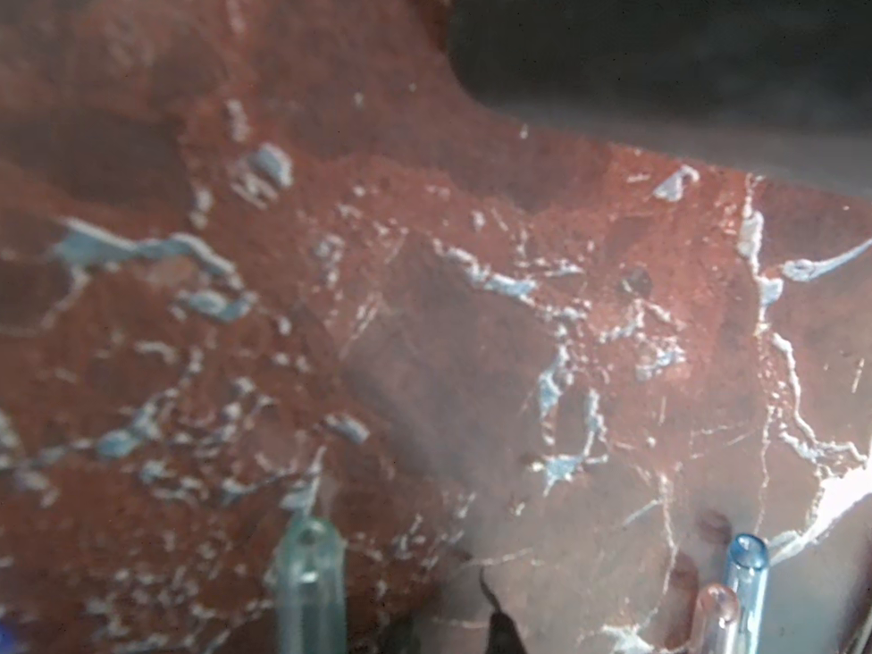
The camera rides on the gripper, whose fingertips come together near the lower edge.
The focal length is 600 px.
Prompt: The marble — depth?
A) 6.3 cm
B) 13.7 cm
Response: A) 6.3 cm

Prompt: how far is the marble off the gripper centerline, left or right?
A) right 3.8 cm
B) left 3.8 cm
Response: B) left 3.8 cm

